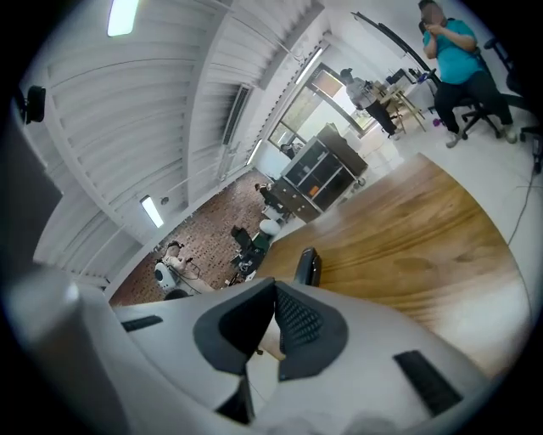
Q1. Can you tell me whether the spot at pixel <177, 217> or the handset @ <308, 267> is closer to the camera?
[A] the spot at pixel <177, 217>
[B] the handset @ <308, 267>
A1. B

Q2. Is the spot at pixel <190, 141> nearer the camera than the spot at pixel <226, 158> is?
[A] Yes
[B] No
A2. A

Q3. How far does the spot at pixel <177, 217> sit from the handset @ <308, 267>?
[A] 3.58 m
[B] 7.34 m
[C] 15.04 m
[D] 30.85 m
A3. A

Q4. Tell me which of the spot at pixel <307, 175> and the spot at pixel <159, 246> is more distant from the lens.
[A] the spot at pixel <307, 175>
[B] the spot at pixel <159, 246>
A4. B

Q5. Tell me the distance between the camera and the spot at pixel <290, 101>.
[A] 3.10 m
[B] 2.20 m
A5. A

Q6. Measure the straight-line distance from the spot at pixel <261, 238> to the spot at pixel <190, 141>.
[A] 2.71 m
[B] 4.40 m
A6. A

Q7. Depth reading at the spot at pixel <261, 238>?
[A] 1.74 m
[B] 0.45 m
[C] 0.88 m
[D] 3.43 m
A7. D

